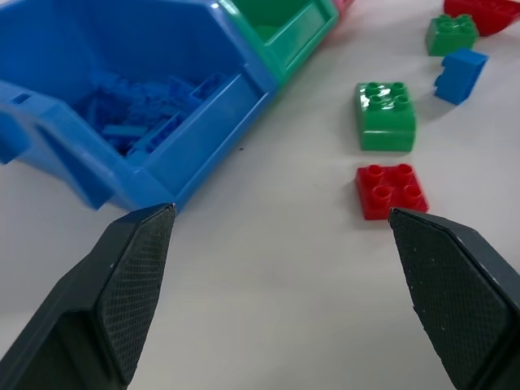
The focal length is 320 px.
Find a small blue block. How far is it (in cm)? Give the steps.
Pixel: (465, 64)
Edge pixels: (444, 67), (475, 83)
Size in the image = √((475 - 444)² + (83 - 67)²) = 35 px
Actual size ≈ 2.5 cm
Distance from the camera = focal length × actual size / size in the image = 320 × 2.5 / 35 = 22.9 cm
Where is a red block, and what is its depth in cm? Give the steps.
Pixel: (385, 187)
Edge pixels: (359, 195), (419, 184)
Size in the image = √((419 - 359)² + (195 - 184)²) = 61 px
Actual size ≈ 3.2 cm
Distance from the camera = focal length × actual size / size in the image = 320 × 3.2 / 61 = 16.8 cm
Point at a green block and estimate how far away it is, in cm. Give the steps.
Pixel: (385, 111)
Edge pixels: (357, 117), (414, 117)
Size in the image = 414 - 357 = 57 px
Actual size ≈ 3.7 cm
Distance from the camera = focal length × actual size / size in the image = 320 × 3.7 / 57 = 20.8 cm
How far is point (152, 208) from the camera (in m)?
0.093
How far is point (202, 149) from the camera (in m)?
0.180
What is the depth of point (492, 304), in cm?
6.0
